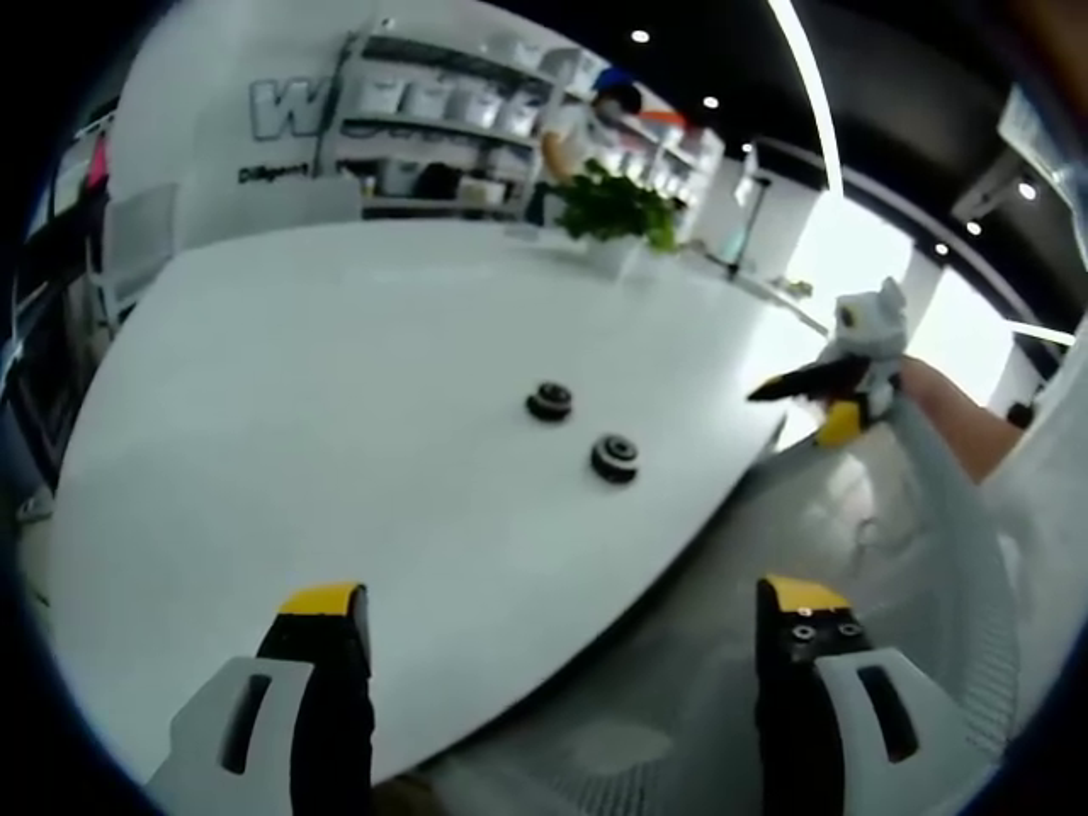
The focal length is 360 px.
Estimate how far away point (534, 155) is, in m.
2.01
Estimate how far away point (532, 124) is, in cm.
198.2
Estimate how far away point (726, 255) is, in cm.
188.6
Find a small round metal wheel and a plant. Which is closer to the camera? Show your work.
Small round metal wheel: at (614, 458), depth: about 29.2 cm
Plant: at (609, 204), depth: about 79.1 cm
Comparison: 29.2 < 79.1
Closer to the camera: small round metal wheel
